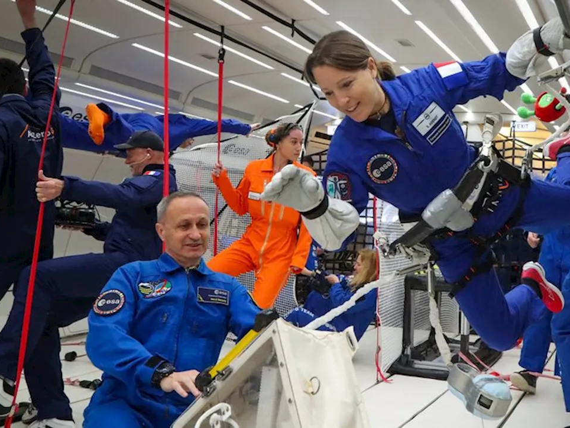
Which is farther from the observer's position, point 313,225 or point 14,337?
point 14,337

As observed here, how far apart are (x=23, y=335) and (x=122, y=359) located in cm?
117

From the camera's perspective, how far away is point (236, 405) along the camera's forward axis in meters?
1.89

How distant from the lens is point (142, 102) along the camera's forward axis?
28.7ft

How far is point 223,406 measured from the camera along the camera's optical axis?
5.79 ft

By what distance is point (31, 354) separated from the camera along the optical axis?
137 inches

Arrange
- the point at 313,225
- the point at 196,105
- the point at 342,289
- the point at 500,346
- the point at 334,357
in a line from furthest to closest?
the point at 196,105 > the point at 342,289 > the point at 500,346 > the point at 313,225 > the point at 334,357

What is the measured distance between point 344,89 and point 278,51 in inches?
270

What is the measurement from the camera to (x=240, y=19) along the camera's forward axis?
7753 mm

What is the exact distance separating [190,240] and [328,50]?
2.93 feet

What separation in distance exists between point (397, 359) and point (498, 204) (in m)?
3.18

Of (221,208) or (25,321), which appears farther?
(221,208)

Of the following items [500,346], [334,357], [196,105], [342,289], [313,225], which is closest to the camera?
[334,357]

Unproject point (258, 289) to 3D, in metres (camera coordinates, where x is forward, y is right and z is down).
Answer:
(4.62, -0.19, 0.54)

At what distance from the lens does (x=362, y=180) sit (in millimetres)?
2589

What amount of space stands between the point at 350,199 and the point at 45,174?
180 centimetres

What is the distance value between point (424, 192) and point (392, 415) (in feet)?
6.41

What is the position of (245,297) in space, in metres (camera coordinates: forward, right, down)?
(2.47, -0.15, 0.32)

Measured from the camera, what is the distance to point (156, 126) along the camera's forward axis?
180 inches

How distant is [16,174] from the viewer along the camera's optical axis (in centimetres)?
334

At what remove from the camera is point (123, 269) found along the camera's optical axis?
7.79 feet

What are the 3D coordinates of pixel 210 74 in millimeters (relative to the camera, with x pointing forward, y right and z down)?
(9215, -1071, -1992)

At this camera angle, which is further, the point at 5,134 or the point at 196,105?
the point at 196,105
